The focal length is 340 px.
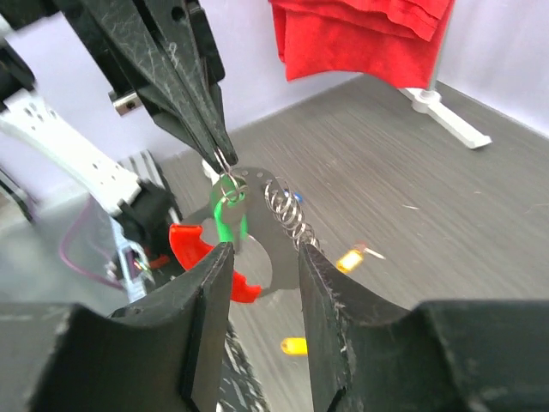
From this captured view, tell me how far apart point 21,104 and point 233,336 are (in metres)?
0.431

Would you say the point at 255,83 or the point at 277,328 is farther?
the point at 255,83

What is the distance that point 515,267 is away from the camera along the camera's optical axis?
50.5cm

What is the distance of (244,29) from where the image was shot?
2.457 ft

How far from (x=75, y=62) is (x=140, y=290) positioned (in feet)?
1.492

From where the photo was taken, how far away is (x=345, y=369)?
2.38 inches

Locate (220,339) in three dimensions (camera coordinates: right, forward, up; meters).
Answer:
(-0.016, 0.112, -0.043)

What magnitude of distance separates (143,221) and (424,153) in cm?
55.3

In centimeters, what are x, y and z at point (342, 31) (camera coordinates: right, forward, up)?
(13.3, 61.1, 32.6)

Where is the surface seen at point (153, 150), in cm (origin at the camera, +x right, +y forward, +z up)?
(-29.0, 83.4, 14.7)

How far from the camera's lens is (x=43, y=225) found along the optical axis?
73.0 centimetres

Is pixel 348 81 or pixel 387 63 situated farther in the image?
pixel 348 81

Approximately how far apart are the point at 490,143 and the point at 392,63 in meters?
0.266

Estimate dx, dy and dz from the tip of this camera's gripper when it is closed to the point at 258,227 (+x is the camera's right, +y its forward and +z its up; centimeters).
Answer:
(-0.5, 5.6, 0.7)

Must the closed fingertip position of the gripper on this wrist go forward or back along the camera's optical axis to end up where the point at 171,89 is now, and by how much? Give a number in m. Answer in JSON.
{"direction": "forward", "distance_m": 0.027}

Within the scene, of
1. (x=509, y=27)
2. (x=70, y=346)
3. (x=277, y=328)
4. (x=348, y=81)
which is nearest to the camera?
(x=70, y=346)

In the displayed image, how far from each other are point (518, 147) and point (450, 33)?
0.317 m

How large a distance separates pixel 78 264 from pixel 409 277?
597 mm

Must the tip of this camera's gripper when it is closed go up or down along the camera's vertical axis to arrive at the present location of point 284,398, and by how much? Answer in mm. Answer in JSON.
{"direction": "down", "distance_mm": 232}

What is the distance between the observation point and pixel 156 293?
8.9 cm

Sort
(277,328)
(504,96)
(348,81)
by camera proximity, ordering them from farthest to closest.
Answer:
(348,81), (504,96), (277,328)

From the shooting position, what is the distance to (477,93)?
0.774 meters

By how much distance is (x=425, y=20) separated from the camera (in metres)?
0.515

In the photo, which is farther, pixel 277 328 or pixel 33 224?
pixel 33 224

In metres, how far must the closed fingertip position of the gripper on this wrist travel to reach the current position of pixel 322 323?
0.071

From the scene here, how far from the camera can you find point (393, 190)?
0.638 meters

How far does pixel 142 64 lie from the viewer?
0.171m
